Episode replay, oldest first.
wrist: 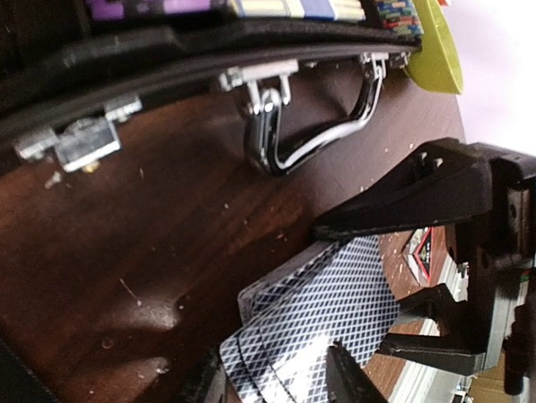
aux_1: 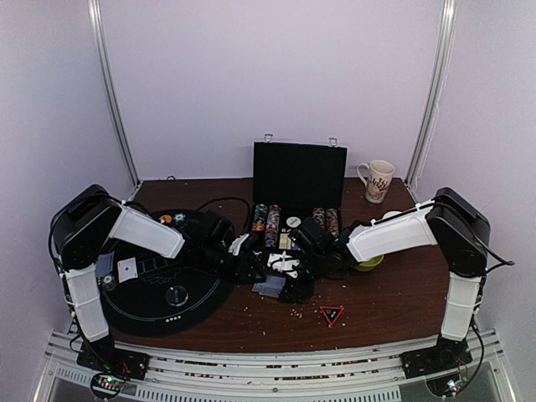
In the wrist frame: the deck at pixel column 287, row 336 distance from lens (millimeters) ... 101
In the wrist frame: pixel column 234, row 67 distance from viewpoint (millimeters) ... 70
